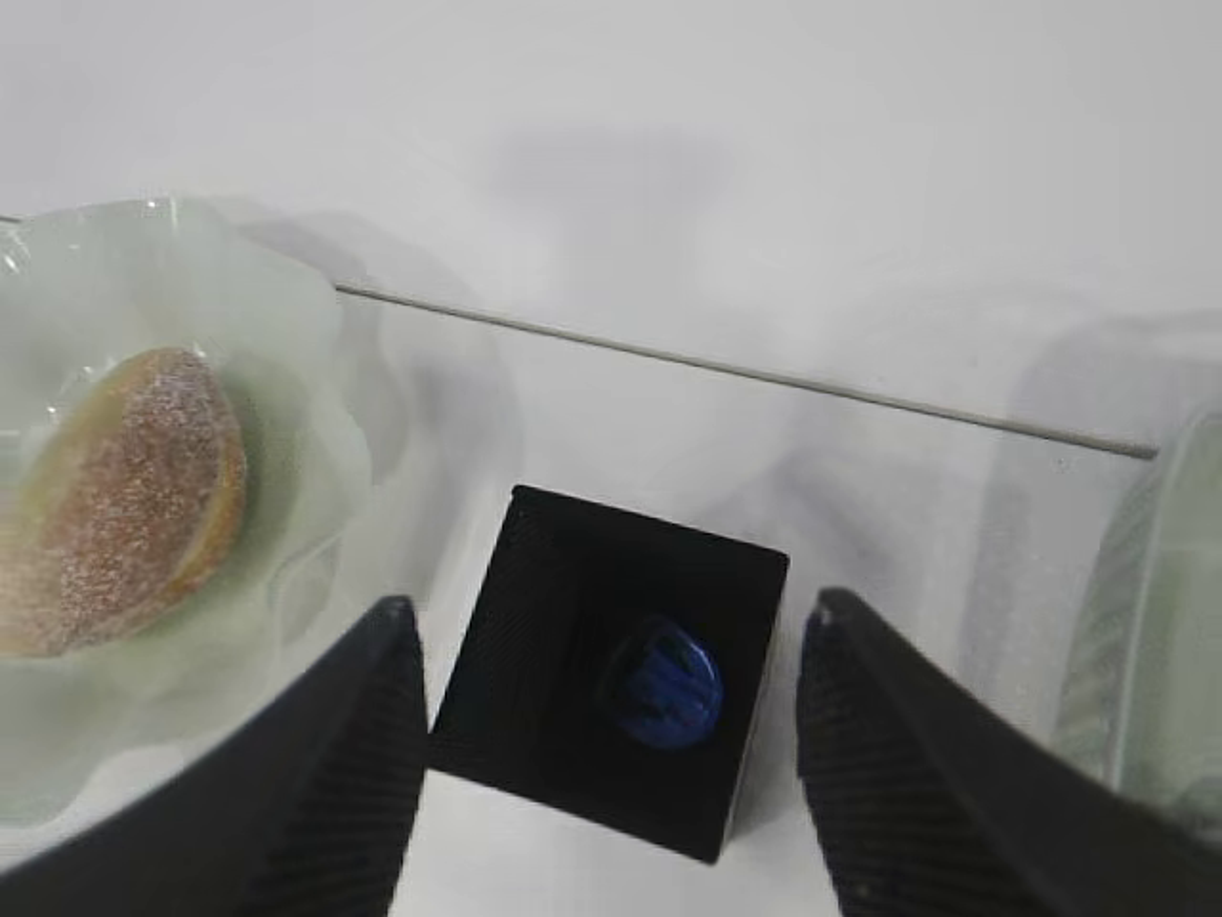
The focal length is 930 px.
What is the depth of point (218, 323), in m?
0.38
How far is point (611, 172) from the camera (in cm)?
40.1
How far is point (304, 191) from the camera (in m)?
0.42
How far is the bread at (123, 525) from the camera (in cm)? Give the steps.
Real span: about 9.6 cm
Edges: (123, 363), (123, 635)
Apparent span = 635 - 363 = 272 px
Distance from the camera = focal length * real span / apparent span = 930 * 9.6 / 272 = 32.8 cm
